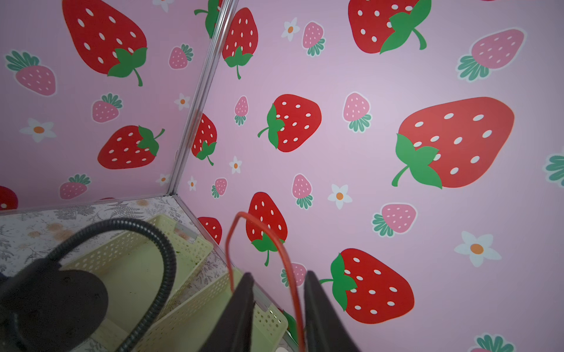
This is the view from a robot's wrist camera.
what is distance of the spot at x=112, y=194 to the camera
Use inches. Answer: about 29.4 in
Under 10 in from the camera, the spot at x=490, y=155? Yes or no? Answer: no
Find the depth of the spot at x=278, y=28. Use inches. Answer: about 24.7 in
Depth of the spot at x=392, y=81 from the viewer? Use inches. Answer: about 18.1 in
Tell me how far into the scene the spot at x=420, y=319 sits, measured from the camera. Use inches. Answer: about 16.9 in
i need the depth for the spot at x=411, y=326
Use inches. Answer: about 17.3 in
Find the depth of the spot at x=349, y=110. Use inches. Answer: about 20.2 in
